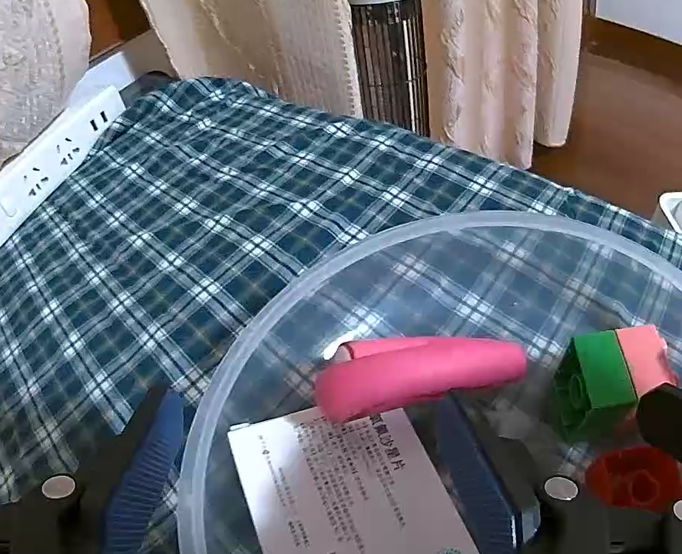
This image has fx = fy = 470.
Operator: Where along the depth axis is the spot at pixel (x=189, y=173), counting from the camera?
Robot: That's 327 mm.
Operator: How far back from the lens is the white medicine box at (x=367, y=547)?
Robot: Approximately 129 mm.
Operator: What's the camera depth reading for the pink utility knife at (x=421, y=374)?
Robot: The pink utility knife at (x=421, y=374) sits about 154 mm away.
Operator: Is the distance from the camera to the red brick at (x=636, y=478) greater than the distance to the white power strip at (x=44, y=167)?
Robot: no
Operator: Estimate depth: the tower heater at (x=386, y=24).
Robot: I'd say 520 mm.
